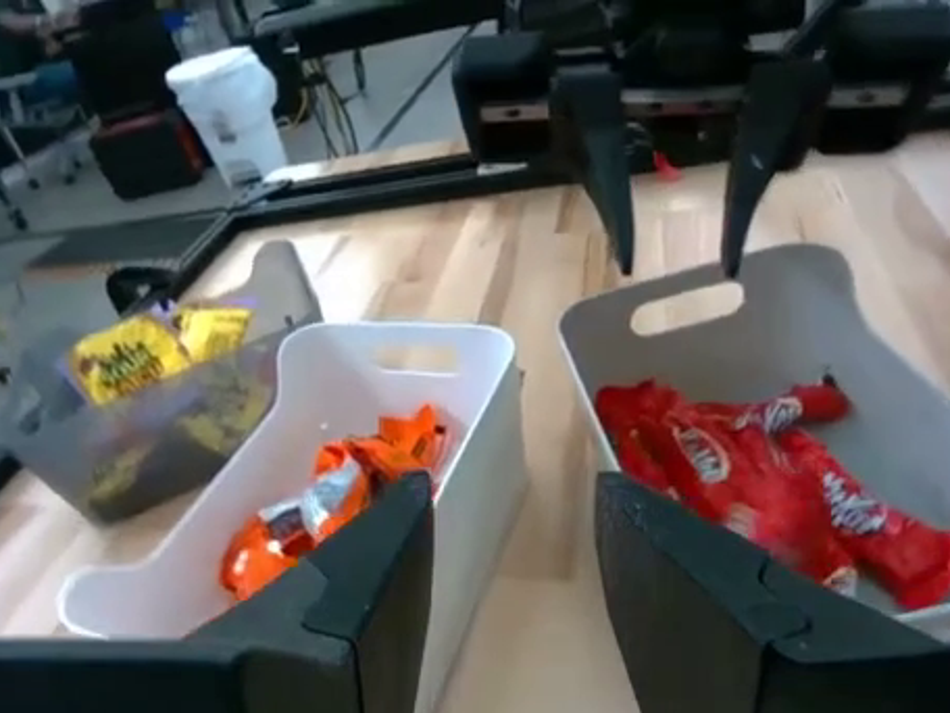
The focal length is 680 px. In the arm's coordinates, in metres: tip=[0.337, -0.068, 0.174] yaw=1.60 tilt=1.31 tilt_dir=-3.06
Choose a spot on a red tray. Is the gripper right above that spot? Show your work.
Red tray: pixel (778, 313)
Going straight down, the gripper lands: below the picture
Gap right in the picture ~ 0.133 m
Gap up in the picture ~ 0.219 m
Picture right, in the arm's axes = (cos(yaw), sin(yaw)) = (cos(1.60), sin(1.60)) = (-0.029, 1.000)
Picture up, in the arm's axes = (-sin(yaw), cos(yaw)) = (-1.000, -0.029)
Move = gap right * picture right + gap up * picture up = 0.133 * (-0.029, 1.000) + 0.219 * (-1.000, -0.029) = (-0.223, 0.127) m
Goal = tip + move = (0.337, -0.068) + (-0.223, 0.127) = (0.114, 0.059) m
Length of the move = sqrt((-0.223)**2 + 0.127**2) = 0.257 m
Lined up (within 0.02 m)? 0.257 >= 0.02, so no
